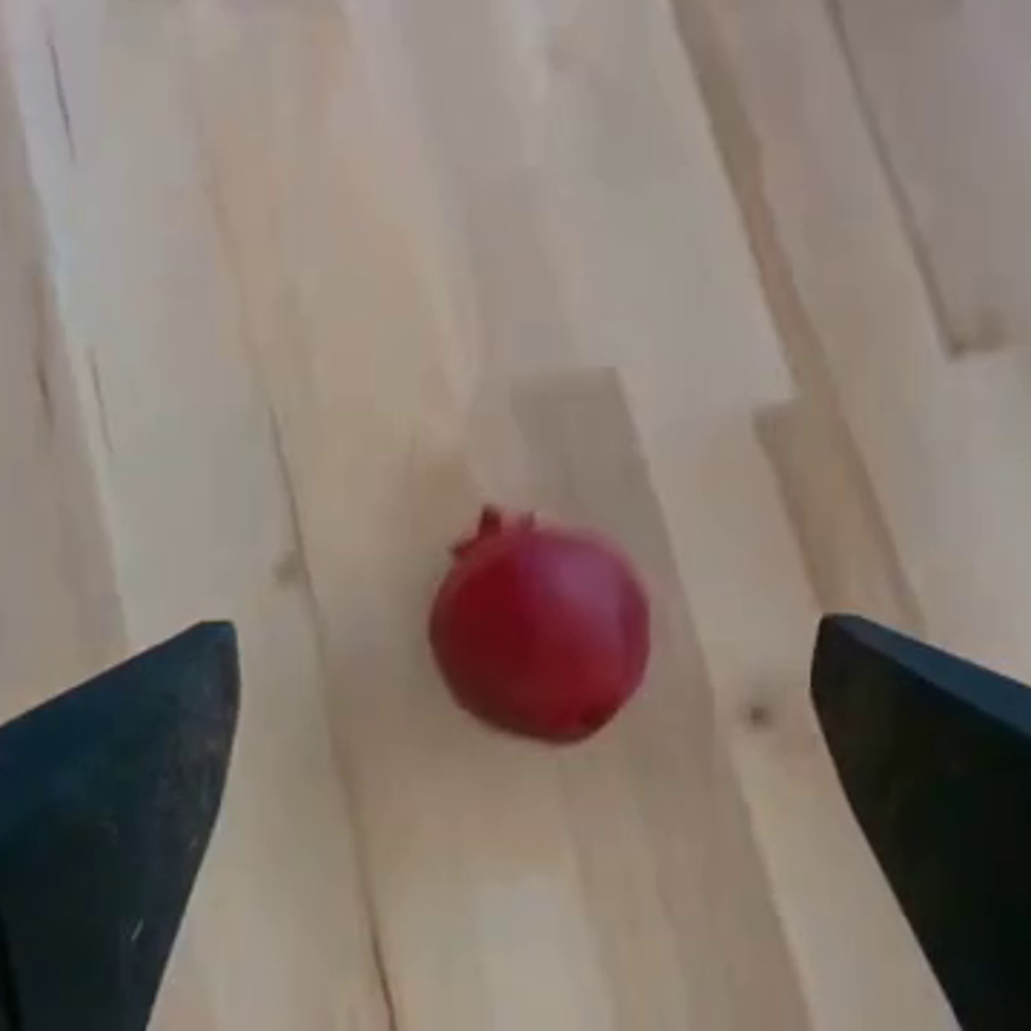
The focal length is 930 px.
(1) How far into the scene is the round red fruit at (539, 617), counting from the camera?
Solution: 18.8 centimetres
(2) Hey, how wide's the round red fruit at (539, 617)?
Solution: 4.7 centimetres
